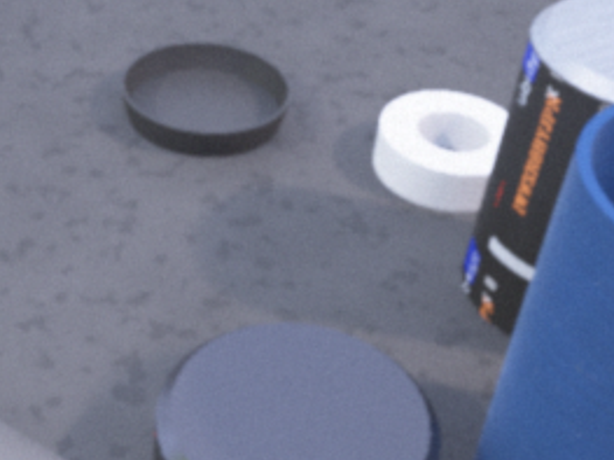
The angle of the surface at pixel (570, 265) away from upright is 0°.
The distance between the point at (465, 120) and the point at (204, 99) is 0.117 m.
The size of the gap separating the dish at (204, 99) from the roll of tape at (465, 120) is 0.041 m.
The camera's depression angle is 38°.
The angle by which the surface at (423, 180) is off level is 89°.
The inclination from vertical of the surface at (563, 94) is 1°.
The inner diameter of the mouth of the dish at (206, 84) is 0.073 m.
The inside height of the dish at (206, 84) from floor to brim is 0.013 m.
